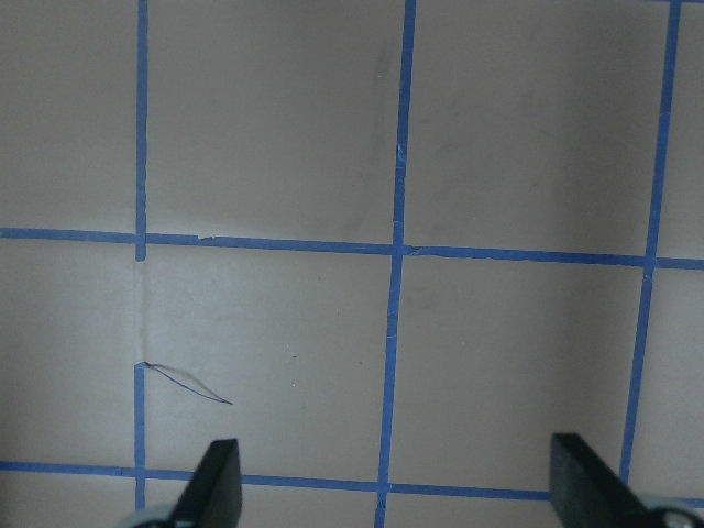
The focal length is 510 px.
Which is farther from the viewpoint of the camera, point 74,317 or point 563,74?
point 74,317

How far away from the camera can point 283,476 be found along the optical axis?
1.684ft

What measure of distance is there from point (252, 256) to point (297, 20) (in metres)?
0.219

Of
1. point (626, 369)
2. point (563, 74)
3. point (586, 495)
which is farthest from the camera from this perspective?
point (626, 369)

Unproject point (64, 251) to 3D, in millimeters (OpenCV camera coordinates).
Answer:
(-278, -12, 490)

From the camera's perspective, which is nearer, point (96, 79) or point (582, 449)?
point (582, 449)

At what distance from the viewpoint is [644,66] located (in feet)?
1.506

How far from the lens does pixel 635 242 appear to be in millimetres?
478

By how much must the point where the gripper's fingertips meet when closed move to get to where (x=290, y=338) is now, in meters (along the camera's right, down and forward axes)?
(-0.073, 0.014, 0.336)

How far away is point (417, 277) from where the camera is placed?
1.595 ft

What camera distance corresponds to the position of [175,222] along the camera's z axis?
19.08 inches

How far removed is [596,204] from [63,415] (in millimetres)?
557

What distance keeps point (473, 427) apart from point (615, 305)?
0.589ft

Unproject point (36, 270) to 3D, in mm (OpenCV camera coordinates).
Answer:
(-307, 6, 493)

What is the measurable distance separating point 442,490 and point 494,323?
176 mm

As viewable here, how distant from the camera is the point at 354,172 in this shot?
47.6cm

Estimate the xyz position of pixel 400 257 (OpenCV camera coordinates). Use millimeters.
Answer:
(44, -6, 484)

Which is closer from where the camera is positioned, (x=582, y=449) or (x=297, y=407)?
(x=582, y=449)

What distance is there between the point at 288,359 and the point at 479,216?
0.228 meters

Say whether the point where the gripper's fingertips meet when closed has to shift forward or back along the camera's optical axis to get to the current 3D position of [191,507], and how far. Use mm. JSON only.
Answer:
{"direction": "back", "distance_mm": 49}

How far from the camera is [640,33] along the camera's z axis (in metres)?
0.456

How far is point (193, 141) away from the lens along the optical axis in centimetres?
47.5

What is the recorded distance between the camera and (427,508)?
51.4 cm

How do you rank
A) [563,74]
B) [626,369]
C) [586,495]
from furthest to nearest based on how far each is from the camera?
[626,369], [563,74], [586,495]

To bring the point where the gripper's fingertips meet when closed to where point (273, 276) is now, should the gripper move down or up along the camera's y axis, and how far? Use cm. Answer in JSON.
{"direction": "up", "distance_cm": 4.6}

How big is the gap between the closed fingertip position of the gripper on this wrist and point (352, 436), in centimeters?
36.5

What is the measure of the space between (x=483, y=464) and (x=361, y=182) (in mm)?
303
